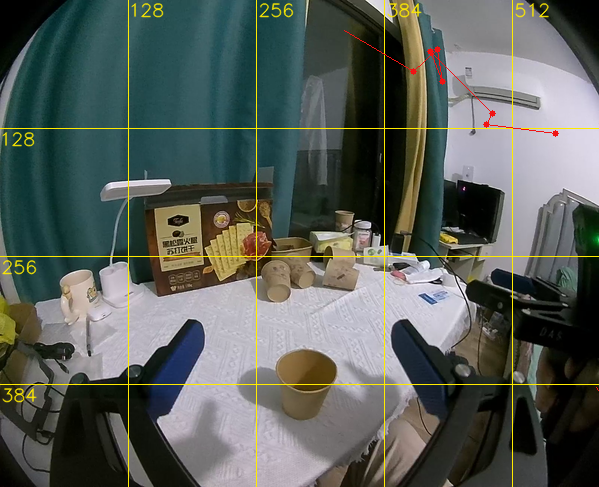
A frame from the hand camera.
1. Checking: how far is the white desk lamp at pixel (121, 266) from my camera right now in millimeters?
455 mm.
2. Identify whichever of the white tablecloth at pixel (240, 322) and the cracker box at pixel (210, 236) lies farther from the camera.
The cracker box.
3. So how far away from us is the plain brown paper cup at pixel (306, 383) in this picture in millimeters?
283 mm.
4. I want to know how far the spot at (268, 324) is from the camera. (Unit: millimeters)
446 mm.
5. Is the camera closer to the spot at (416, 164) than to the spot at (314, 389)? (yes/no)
No.
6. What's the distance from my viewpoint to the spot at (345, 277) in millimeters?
572 mm.
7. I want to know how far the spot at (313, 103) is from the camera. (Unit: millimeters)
1417 mm.
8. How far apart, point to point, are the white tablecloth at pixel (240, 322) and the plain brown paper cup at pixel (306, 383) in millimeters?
209 mm.
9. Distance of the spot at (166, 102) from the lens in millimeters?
426 mm.
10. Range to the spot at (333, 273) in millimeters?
577 mm.
